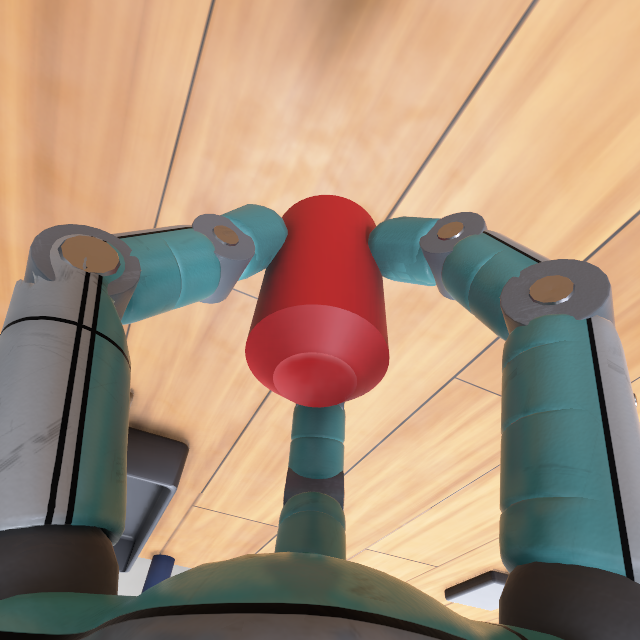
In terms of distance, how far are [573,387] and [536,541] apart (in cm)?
2.2

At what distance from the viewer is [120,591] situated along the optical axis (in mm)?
2070

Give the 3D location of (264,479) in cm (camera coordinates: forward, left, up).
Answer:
(49.6, 6.5, -18.7)

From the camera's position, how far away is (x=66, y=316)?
65 millimetres

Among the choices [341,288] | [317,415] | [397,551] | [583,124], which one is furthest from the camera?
[397,551]

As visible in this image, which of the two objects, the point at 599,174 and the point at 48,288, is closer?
the point at 48,288

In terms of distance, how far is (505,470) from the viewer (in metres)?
0.061

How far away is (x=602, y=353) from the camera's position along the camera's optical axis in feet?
0.208

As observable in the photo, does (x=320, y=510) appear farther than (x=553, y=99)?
No

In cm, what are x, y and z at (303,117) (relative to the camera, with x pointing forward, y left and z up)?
(22.7, 0.9, 10.8)

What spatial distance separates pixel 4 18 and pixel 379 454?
43.4 centimetres

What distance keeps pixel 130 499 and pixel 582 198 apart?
575 millimetres

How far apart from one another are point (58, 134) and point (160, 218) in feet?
0.225

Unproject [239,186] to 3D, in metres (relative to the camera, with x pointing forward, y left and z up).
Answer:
(0.254, 0.048, 0.080)

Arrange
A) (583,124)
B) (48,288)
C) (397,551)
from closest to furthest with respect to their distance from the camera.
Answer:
(48,288) < (583,124) < (397,551)

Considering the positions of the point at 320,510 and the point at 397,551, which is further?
the point at 397,551

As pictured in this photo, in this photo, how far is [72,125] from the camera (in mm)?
235

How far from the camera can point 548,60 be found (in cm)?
20.4

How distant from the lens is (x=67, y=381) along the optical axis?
2.30 inches

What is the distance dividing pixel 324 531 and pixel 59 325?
3.29 inches

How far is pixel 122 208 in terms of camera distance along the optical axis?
26.8 centimetres

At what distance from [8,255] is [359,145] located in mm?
254

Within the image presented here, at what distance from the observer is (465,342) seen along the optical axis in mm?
332
